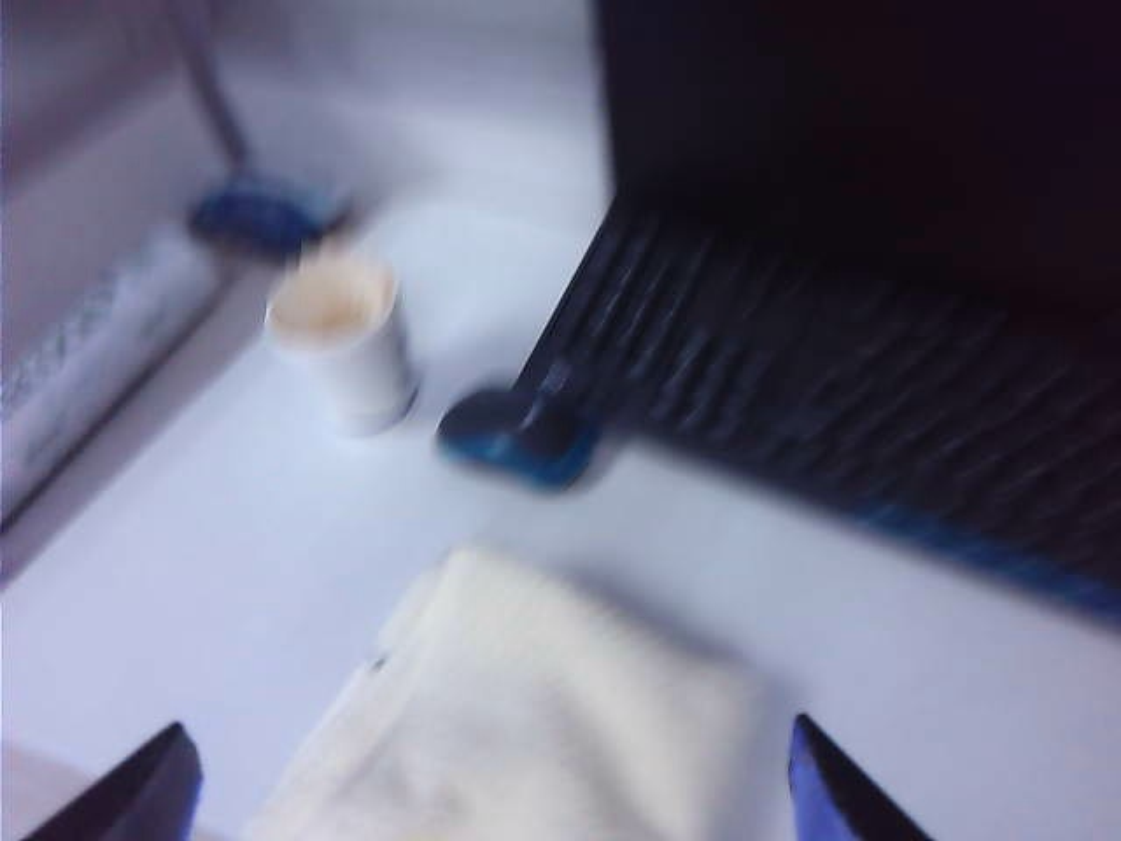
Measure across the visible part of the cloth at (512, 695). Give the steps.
Physical span ≈ 19.5 cm
Edge pixels: (340, 695), (752, 695)
Span in pixels = 752 − 340 = 412 px
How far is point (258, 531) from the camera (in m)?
0.469
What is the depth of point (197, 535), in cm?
47.3
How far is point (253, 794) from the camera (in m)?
0.372
